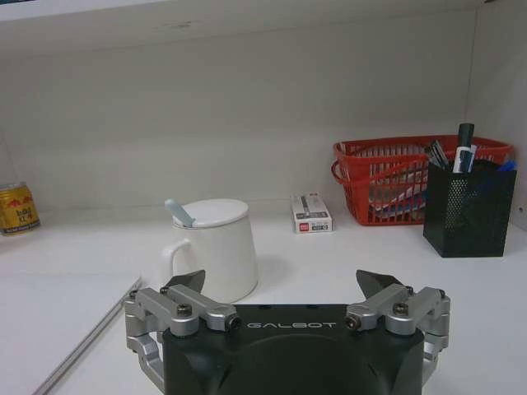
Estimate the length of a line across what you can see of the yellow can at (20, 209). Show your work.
True span ≈ 9.5 cm
Edges: (20, 182), (20, 232)
Apparent span = 232 - 182 = 50 px
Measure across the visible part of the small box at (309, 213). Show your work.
True span ≈ 6.2 cm
Edges: (291, 214), (329, 212)
Apparent span = sqrt((329 - 291)^2 + (214 - 212)^2) = 38 px
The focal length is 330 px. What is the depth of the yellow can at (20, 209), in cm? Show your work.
Distance = focal length * true span / apparent span = 330 * 9.5 / 50 = 62.7 cm
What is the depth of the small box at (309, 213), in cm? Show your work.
Distance = focal length * true span / apparent span = 330 * 6.2 / 38 = 53.8 cm
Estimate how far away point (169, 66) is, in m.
0.625
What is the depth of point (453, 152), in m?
0.442
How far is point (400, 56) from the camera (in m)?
0.580
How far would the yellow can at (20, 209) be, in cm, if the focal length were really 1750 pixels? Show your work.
Distance = focal length * true span / apparent span = 1750 * 9.5 / 50 = 332.5 cm
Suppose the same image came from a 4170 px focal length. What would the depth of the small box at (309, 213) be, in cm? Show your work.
Distance = focal length * true span / apparent span = 4170 * 6.2 / 38 = 680.4 cm
